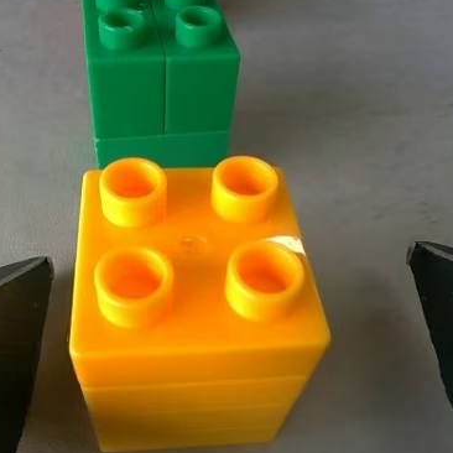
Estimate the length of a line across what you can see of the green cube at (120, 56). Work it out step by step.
Real span ~ 1.6 cm
Endpoints: (87, 59), (162, 53)
Span in the image = sqrt((162 - 87)**2 + (59 - 53)**2) = 75 px
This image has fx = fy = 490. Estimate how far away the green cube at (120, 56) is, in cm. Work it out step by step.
Depth = focal length * real span / span in the image = 490 * 1.6 / 75 = 10.5 cm
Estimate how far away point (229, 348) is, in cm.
6.5
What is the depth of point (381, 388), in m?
0.091
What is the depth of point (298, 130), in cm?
13.7
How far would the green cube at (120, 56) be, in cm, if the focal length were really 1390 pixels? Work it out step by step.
Depth = focal length * real span / span in the image = 1390 * 1.6 / 75 = 29.7 cm
